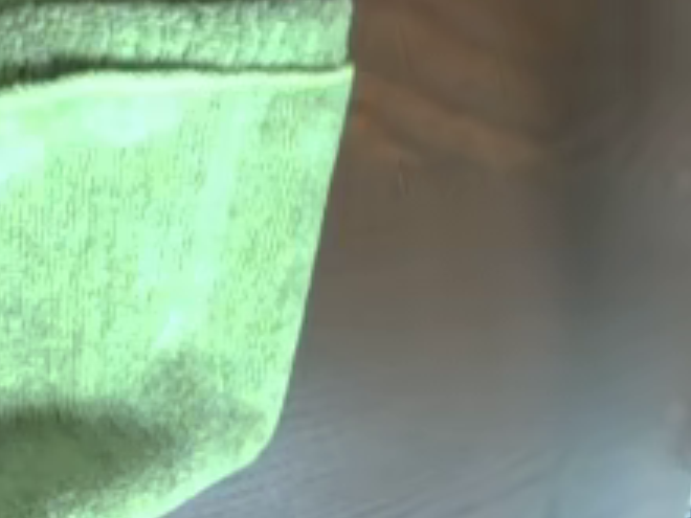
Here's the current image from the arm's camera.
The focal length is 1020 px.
Pixel (102, 14) sits 195 millimetres from the camera.
Between pixel (45, 221) and pixel (102, 14), the distance is 43 millimetres.
In this image, the depth of pixel (243, 83) is roughly 230 millimetres.
